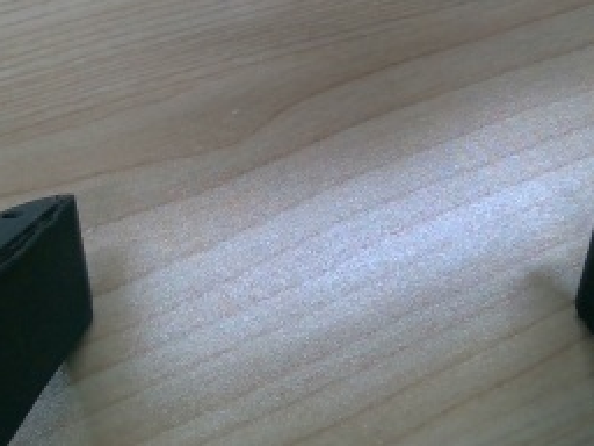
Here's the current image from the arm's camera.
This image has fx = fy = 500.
Operator: Give me the range from the camera to point (x=61, y=324). In cm, please. Round it. Leave out the unit.
Robot: 8
Operator: Give me the range from the camera to point (x=386, y=426). In cm, please. Round it. Leave out the unit.
Robot: 9
Operator: Give me the range from the camera to point (x=247, y=368). In cm, please. Round it. Leave out the unit.
Robot: 9
Operator: Give me the range from the camera to point (x=82, y=426). In cm, please. Round it. Leave out the unit.
Robot: 9
